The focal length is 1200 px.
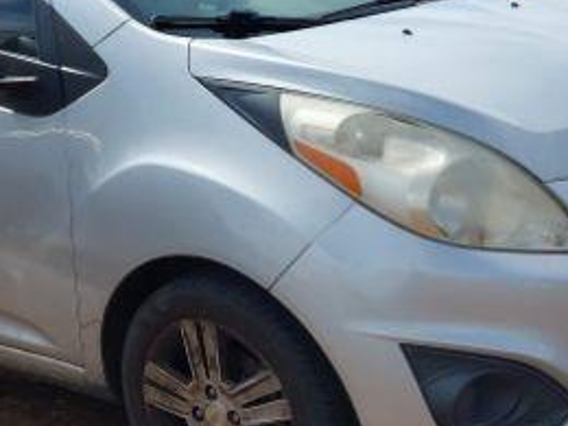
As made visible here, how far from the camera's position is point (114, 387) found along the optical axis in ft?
10.4

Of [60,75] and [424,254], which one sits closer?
[424,254]

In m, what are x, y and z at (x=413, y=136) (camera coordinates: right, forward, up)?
(0.28, 2.63, 0.17)

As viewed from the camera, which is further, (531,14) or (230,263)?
(531,14)

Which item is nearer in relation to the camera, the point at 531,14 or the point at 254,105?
the point at 254,105

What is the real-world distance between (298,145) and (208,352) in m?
0.55

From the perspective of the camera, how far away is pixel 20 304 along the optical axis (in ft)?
10.6

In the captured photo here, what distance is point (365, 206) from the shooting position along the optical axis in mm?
2583

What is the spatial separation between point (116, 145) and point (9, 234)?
47 cm

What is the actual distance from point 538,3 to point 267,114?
1274 mm

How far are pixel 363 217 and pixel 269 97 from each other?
0.38m

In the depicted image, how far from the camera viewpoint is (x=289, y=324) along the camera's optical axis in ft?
8.81

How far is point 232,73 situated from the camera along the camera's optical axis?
9.22ft

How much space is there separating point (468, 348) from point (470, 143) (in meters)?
0.44

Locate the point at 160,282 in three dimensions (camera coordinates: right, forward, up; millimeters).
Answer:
(-304, 2945, -172)

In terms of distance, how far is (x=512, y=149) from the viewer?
8.56 ft

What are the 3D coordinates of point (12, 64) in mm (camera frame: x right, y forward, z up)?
(-718, 3137, 393)

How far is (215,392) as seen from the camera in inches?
113

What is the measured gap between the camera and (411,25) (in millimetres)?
3172

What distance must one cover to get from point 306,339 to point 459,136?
555 mm

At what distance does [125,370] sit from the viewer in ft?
9.90
